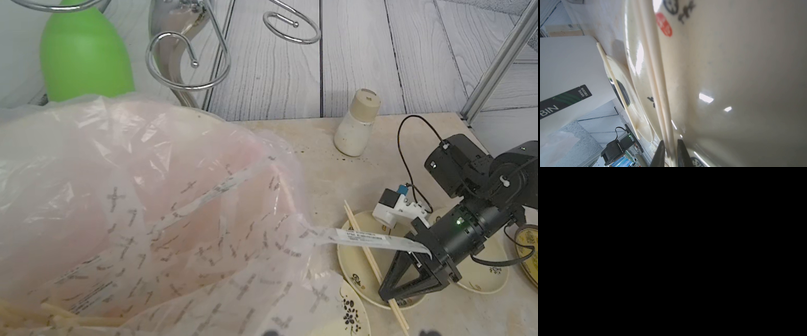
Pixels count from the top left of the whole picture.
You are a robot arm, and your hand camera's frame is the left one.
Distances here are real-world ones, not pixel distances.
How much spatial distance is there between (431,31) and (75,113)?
62.1 cm

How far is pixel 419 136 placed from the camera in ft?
2.366

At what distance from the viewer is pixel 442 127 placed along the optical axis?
0.763m

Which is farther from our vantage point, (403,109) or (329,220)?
(403,109)

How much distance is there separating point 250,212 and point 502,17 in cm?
73.4

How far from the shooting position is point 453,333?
45.4cm

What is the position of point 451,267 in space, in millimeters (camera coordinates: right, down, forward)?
(221, 112, 394)

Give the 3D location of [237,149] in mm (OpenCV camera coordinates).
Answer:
(-19, -13, 263)

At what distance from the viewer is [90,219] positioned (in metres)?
0.246

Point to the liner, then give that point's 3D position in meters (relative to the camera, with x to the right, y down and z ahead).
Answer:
(8, 333), at (-0.136, 0.082, 0.229)

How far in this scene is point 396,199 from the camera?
483mm

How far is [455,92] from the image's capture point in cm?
77.0

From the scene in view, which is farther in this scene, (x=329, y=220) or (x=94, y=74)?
(x=329, y=220)

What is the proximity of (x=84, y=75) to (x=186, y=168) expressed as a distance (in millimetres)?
174

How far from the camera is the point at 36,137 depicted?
236 mm

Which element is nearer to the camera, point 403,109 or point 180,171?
point 180,171

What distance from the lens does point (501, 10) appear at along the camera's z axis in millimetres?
640

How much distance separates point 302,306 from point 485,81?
2.675 ft
